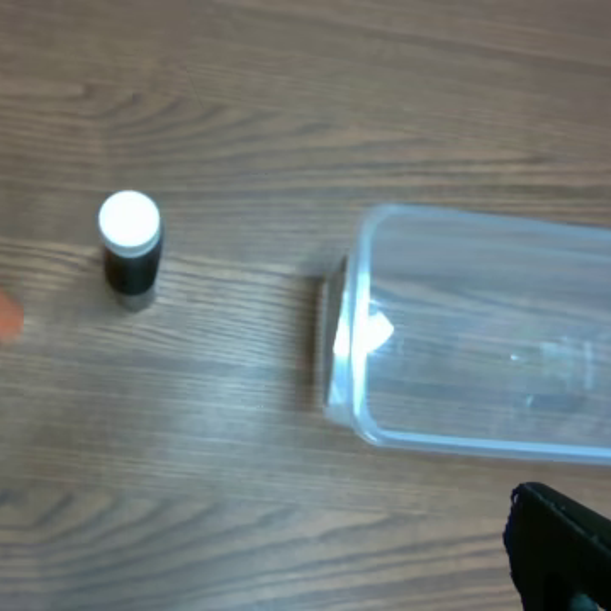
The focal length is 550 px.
<question>Please say whether the dark white-capped bottle lies to the right of the robot's hand. Answer yes or no.</question>
<answer>no</answer>
<question>Camera distance of the dark white-capped bottle (inches)?</question>
<answer>The range from the camera to the dark white-capped bottle is 10.5 in.</answer>
